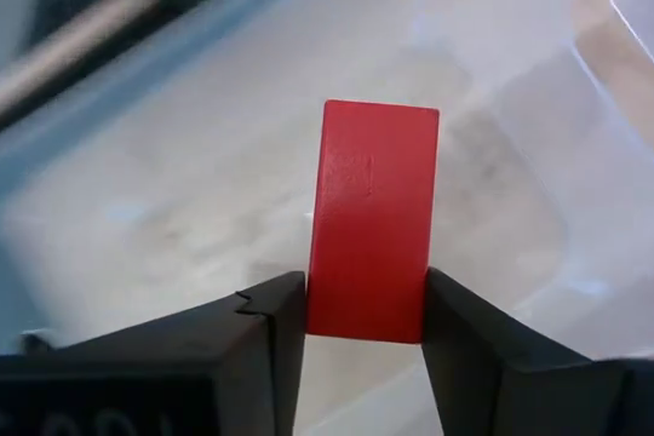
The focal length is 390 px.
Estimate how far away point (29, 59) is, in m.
0.20
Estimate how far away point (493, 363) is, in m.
0.06
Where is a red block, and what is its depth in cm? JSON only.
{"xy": [379, 137], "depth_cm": 10.5}
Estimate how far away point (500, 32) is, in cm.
18.3
